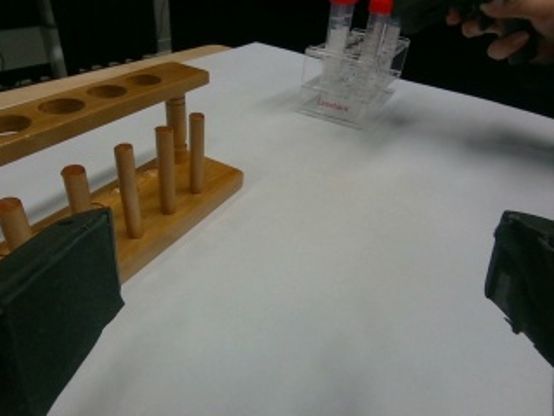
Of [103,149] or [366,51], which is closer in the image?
[103,149]

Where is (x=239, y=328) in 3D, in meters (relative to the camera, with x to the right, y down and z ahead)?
(-0.020, 0.063, 0.196)

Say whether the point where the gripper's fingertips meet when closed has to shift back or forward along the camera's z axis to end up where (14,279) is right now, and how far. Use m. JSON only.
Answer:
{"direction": "back", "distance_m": 0.058}

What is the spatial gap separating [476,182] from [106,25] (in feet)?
8.16

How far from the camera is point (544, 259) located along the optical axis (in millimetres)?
72

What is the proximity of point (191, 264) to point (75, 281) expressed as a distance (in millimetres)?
163

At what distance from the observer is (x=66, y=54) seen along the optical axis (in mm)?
2105

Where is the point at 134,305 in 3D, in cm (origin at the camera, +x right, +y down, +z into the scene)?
(-7.7, 5.3, 20.0)

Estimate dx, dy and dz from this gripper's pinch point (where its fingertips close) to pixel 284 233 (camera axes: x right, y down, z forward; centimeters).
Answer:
(-0.1, 1.0, 14.9)

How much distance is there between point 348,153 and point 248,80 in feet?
0.75

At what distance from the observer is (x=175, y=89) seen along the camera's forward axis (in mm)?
241

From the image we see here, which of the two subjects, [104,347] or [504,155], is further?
[504,155]

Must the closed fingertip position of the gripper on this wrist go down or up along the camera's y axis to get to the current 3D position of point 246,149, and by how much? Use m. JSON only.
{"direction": "up", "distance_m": 0.063}

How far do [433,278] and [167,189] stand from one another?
0.18 meters

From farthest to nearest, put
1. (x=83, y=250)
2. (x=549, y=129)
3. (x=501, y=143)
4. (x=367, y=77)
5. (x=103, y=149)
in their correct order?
(x=549, y=129), (x=501, y=143), (x=367, y=77), (x=103, y=149), (x=83, y=250)

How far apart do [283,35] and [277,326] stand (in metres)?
1.24

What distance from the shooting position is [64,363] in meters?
0.07

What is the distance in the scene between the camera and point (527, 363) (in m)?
0.19

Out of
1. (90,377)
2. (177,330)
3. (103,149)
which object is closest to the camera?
(90,377)

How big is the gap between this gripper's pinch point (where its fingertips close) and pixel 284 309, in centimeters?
10.6

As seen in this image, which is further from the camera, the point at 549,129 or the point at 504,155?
the point at 549,129

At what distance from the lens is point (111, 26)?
226.6cm

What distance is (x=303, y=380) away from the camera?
176 millimetres

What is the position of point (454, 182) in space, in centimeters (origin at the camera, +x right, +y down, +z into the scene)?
(16.0, -2.3, 34.4)

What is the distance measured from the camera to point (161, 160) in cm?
21.8

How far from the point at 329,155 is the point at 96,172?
210mm

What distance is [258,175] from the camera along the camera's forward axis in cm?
32.1
